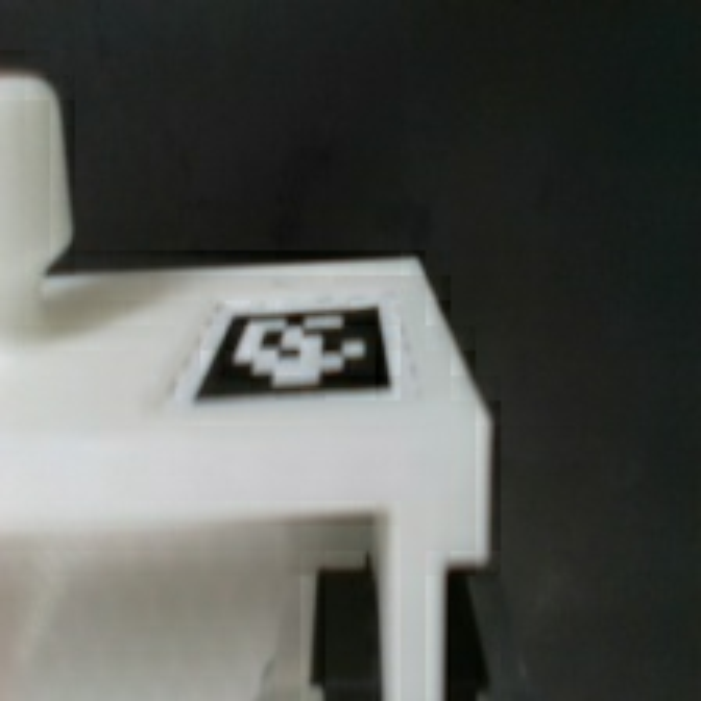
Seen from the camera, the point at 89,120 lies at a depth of 126 mm.
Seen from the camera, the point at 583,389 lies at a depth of 140 mm.
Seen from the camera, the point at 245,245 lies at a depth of 132 mm.
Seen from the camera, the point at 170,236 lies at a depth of 131 mm.
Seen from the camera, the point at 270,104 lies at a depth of 127 mm.
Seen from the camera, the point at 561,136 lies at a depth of 129 mm.
